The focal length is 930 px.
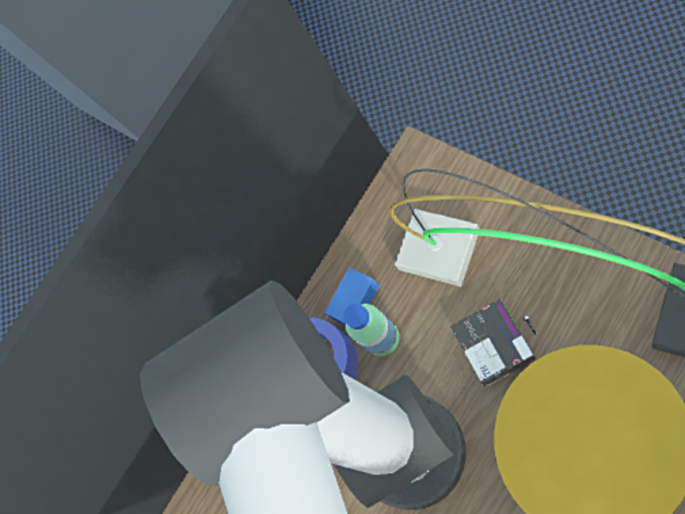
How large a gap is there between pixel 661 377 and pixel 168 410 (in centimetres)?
67.4

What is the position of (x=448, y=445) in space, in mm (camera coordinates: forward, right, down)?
(1068, 120, 213)

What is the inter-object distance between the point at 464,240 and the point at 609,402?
27.1 cm

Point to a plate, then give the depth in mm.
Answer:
(594, 444), 1125 mm

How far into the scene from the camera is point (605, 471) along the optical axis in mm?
1112

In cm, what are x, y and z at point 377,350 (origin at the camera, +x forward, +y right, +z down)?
(121.6, 4.6, 12.1)

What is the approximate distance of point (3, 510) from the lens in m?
1.188

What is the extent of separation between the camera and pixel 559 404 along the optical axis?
115.1cm

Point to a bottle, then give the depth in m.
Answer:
(370, 328), 1.158 m

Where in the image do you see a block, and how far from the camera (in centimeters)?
(351, 293), 125.1 centimeters

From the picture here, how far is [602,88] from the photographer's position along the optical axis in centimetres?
212.4

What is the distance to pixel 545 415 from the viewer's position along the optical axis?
1.152 m

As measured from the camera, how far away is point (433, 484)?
3.735ft

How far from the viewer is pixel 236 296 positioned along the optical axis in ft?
4.640

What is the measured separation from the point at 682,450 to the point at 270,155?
654 mm

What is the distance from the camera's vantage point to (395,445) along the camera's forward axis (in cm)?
97.2

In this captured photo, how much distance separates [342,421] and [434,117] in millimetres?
1533
